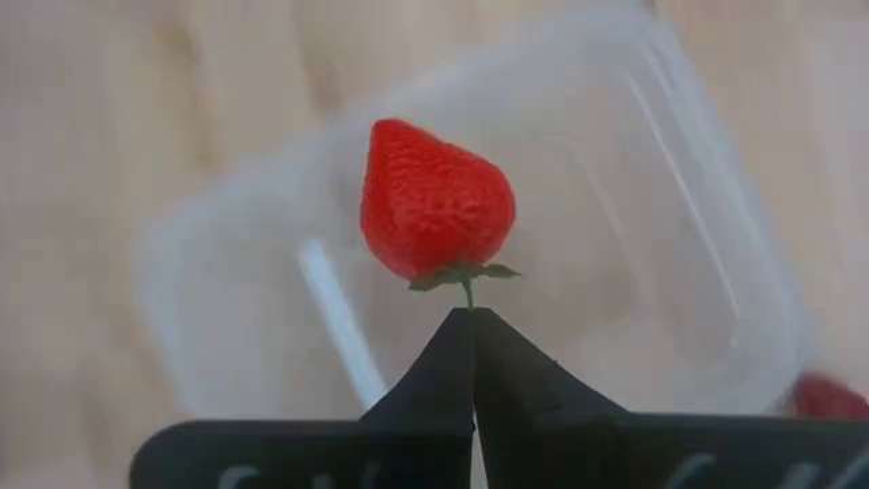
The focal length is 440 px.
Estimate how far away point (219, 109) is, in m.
0.18
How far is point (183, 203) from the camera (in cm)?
18.6
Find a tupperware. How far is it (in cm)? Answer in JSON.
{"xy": [679, 177], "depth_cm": 16.3}
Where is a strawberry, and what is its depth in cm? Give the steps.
Location: (435, 201)
Edge pixels: (363, 191), (506, 236)
Span in pixels = √((506 − 363)² + (236 − 191)²) = 150 px
True span ≈ 3.9 cm
Distance = focal length × true span ÷ span in pixels = 440 × 3.9 ÷ 150 = 11.4 cm
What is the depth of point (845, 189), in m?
0.16
